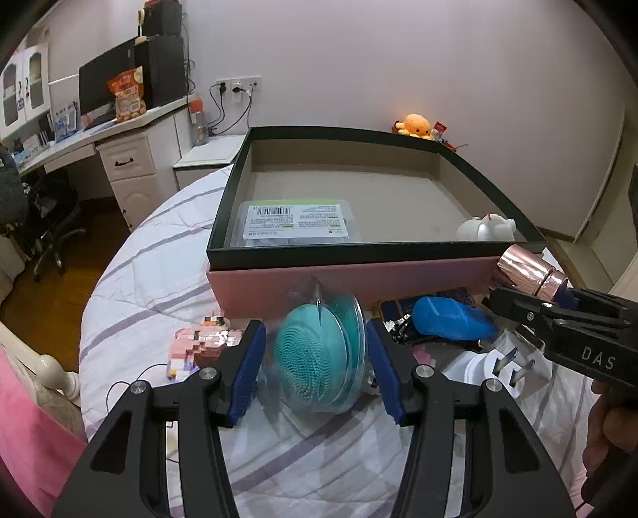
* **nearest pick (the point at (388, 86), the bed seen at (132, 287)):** the bed seen at (132, 287)
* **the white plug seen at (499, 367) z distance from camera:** 3.2 inches
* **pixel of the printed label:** (293, 221)
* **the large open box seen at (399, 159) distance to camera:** 12.7 inches
